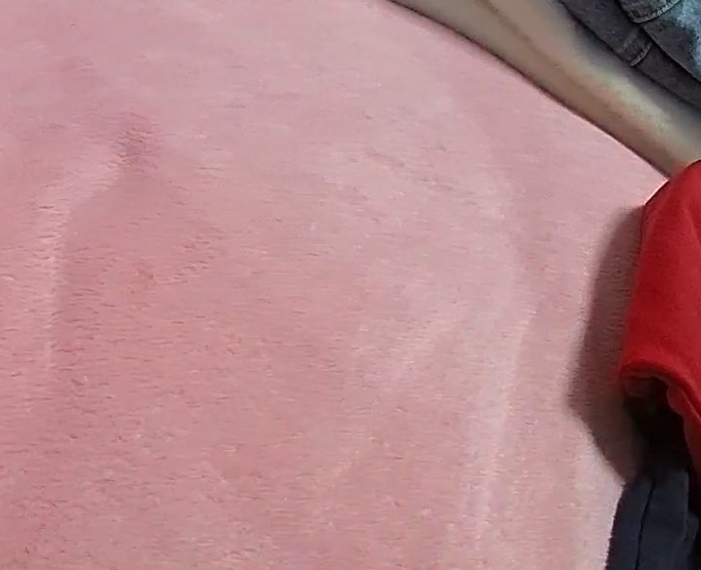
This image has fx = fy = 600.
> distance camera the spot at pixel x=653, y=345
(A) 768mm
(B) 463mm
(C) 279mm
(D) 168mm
(D) 168mm
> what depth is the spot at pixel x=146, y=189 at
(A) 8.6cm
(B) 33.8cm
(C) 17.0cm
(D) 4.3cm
(C) 17.0cm
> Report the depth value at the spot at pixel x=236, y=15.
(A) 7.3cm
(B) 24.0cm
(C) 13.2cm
(B) 24.0cm
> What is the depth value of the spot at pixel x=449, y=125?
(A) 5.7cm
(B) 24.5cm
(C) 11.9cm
(B) 24.5cm
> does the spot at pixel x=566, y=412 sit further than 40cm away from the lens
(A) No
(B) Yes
(A) No
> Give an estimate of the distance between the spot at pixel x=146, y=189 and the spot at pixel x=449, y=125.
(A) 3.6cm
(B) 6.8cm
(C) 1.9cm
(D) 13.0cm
(D) 13.0cm
